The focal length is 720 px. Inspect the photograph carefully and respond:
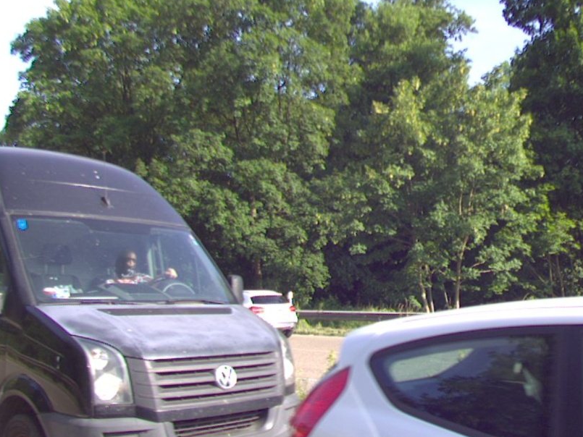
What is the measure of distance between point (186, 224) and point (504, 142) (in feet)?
71.9

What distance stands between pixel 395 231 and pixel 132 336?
22689 millimetres

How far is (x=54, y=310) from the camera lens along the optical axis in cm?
493

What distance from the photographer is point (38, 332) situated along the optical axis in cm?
493

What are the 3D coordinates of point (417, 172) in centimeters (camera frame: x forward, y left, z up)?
(2734, -482, 172)

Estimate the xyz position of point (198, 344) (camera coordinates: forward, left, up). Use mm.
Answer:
(4898, 612, -819)

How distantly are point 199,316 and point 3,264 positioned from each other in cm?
139

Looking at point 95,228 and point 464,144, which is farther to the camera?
point 464,144

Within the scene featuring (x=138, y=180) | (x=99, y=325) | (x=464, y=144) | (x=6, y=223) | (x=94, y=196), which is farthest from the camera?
(x=464, y=144)

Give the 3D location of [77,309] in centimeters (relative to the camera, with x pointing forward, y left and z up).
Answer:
(499, 141, -60)

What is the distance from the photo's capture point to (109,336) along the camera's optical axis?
4656mm

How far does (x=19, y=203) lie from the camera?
5.75 meters

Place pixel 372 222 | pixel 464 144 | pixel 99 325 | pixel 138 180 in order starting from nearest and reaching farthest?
pixel 99 325
pixel 138 180
pixel 464 144
pixel 372 222

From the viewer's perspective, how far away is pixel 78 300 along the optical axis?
517cm

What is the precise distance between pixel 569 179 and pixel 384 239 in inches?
453

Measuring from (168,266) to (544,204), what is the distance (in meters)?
26.7

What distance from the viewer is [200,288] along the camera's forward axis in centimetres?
613

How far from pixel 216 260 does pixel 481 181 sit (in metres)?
23.4

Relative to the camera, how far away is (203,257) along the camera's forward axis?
21.2ft

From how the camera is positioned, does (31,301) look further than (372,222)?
No

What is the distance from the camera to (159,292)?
18.5 ft

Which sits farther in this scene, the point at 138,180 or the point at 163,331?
the point at 138,180

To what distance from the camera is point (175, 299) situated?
5657 mm
